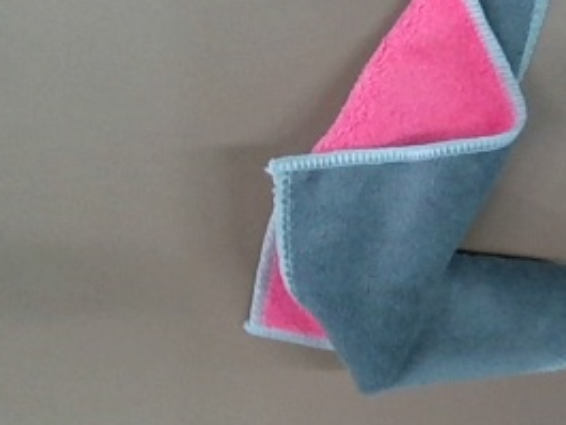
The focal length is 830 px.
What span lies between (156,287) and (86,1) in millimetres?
126

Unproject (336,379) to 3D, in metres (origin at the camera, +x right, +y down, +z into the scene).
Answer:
(0.026, 0.082, 0.403)

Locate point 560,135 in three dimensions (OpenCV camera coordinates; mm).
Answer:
(123, -34, 356)

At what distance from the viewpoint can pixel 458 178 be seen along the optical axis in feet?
1.038

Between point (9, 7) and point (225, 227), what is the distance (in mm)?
122

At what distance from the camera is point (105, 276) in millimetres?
394

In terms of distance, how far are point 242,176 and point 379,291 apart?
0.283 feet

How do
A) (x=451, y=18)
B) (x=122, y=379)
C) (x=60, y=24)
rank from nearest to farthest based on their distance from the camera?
(x=451, y=18) < (x=60, y=24) < (x=122, y=379)

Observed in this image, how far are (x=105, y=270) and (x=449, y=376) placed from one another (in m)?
0.164

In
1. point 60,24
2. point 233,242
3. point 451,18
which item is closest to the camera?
point 451,18

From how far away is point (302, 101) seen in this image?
1.185 feet

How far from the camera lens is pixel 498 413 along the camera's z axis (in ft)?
1.320

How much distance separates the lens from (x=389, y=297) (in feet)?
1.077

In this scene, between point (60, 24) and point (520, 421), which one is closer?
point (60, 24)

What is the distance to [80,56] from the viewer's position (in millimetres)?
363

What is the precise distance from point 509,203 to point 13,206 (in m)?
0.219

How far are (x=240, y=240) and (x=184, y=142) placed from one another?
0.050 metres

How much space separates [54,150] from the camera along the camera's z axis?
37.6 centimetres

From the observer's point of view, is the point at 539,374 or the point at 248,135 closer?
the point at 248,135

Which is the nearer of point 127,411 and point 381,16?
point 381,16

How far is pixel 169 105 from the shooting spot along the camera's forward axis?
0.366 metres

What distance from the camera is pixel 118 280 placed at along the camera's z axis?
39.4 centimetres

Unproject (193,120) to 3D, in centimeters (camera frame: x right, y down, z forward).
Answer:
(-3.7, -3.8, 36.8)
